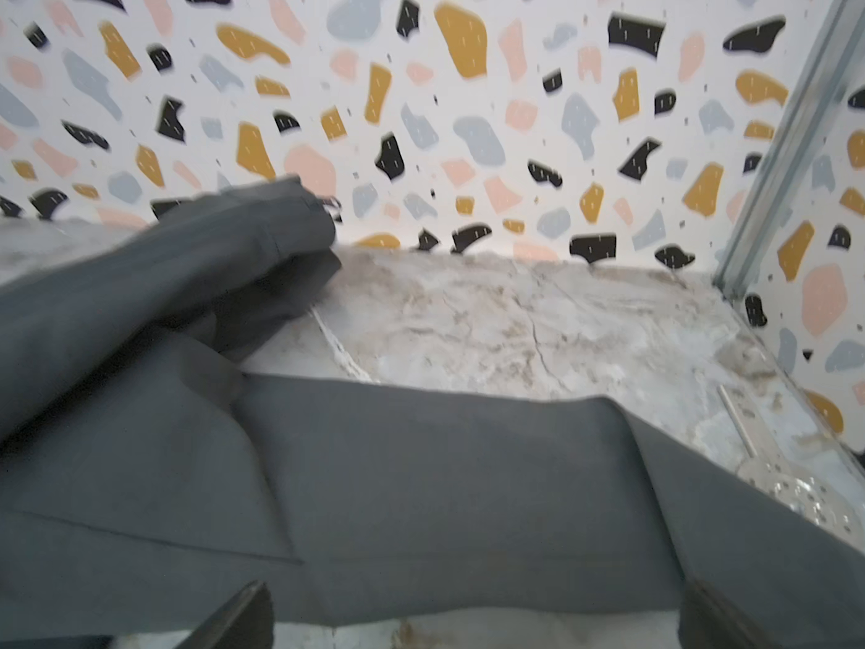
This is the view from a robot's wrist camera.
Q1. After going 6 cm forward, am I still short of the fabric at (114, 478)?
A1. Yes.

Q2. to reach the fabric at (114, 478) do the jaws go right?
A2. No.

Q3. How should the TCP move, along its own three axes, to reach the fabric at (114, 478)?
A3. Left: 17.0 cm, down: 4.6 cm and forward: 9.3 cm.

